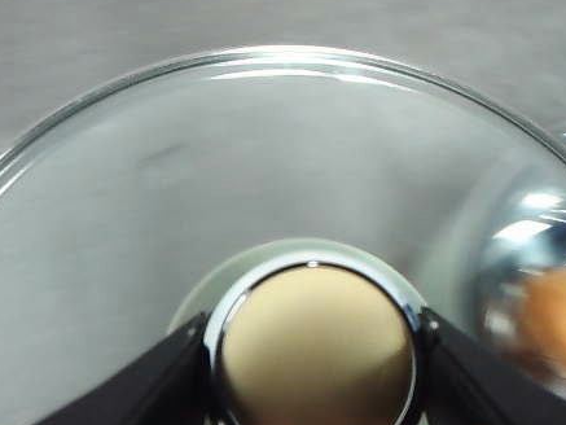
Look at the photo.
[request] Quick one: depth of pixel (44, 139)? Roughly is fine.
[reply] ~17 cm
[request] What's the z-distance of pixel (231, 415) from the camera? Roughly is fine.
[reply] ~10 cm
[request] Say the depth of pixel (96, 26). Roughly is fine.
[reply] ~52 cm
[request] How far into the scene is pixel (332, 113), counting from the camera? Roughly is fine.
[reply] ~48 cm
